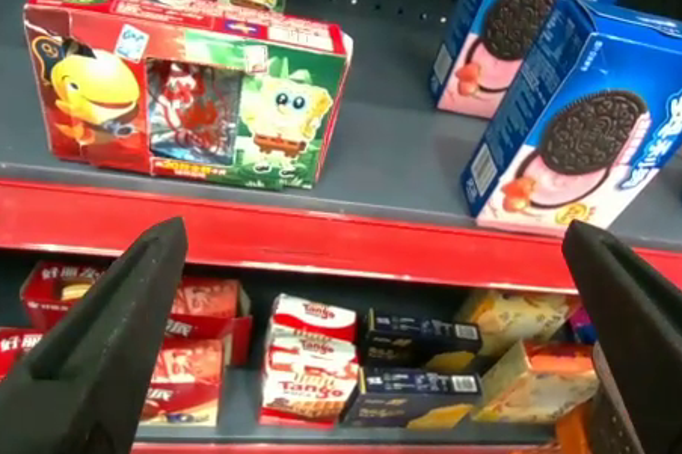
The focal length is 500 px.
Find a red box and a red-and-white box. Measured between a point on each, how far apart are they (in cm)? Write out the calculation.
Red box: pixel (210, 315), depth ≈ 58.2 cm
Red-and-white box: pixel (310, 373), depth ≈ 54.9 cm
Gap across the image ≈ 13.3 cm
Depth gap = 58.2 − 54.9 = 3.3 cm
Straight-line distance = √(gap across the image² + depth gap²) = √(13.3² + 3.3²) = 13.7 cm
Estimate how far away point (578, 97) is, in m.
0.272
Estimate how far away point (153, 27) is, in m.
0.233
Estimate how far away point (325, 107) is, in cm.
27.3
